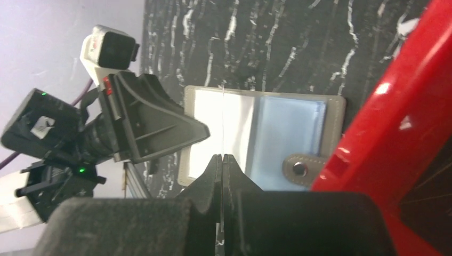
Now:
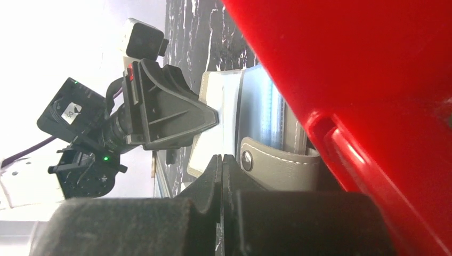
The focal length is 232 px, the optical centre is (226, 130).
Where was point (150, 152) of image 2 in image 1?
[121, 163]
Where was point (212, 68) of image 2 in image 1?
[214, 87]
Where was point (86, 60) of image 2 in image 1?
[55, 70]
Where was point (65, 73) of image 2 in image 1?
[29, 84]
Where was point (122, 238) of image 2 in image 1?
on the gripper
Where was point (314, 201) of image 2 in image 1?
on the gripper
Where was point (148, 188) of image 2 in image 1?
hidden
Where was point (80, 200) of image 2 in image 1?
on the gripper
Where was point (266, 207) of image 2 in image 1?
on the gripper
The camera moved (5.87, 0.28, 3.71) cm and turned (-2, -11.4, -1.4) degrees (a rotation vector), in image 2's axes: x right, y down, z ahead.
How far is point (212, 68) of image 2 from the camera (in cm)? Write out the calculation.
In image 1: (214, 87)
Lens distortion: small
With the camera's turn undone = (214, 87) rotated by (2, 11.4, 1.4) degrees = (262, 78)
Parallax in x = 262 - 212 = 50 px
Pixels from centre = 262 - 226 = 36 px
Depth = (focal length * move right - pixels from centre * move ahead) / parallax = (232 * 5.87 - 36 * 3.71) / 50 = (1361.84 - 133.56) / 50 = 1228.28 / 50 = 24.6 cm
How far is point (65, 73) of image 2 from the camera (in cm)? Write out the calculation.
In image 1: (29, 84)
Lens distortion: small
With the camera's turn undone = (29, 84) rotated by (2, 11.4, 1.4) degrees = (98, 78)
Parallax in x = 98 - 65 = 33 px
Pixels from centre = 98 - 226 = -128 px
Depth = (focal length * move right - pixels from centre * move ahead) / parallax = (232 * 5.87 - (-128) * 3.71) / 33 = (1361.84 - (-474.88)) / 33 = 1836.72 / 33 = 55.7 cm
